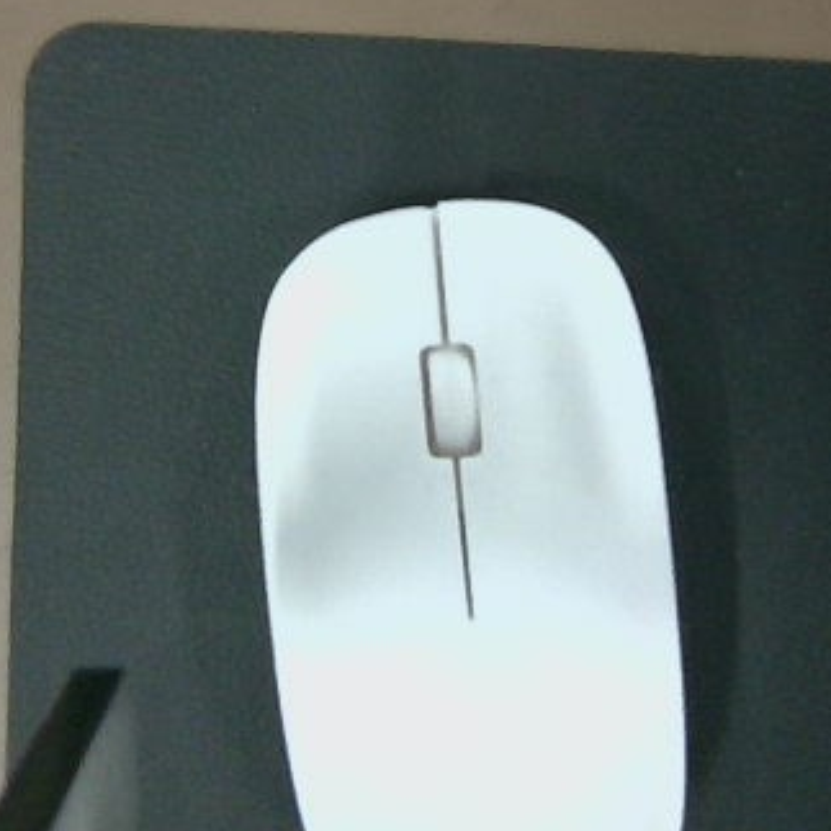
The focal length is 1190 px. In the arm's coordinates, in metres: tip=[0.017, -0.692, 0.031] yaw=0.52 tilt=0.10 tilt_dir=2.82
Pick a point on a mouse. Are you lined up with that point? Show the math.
Mouse: pixel (461, 451)
Spot straight below the gripper: (492, 652)
Gap right in the image: about -0.003 m
Gap up in the image: about 0.031 m
Image right, in the arm's axes = (cos(yaw), sin(yaw)) = (cos(0.52), sin(0.52)) = (0.868, 0.497)
Image up, in the arm's axes = (-sin(yaw), cos(yaw)) = (-0.497, 0.868)
Move = gap right * image right + gap up * image up = -0.003 * (0.868, 0.497) + 0.031 * (-0.497, 0.868) = (-0.018, 0.025) m
Goal = tip + move = (0.017, -0.692) + (-0.018, 0.025) = (-0.001, -0.667) m
Length of the move = sqrt((-0.018)^2 + 0.025^2) = 0.031 m
Lined up (within 0.02 m)? 0.031 >= 0.02, so no
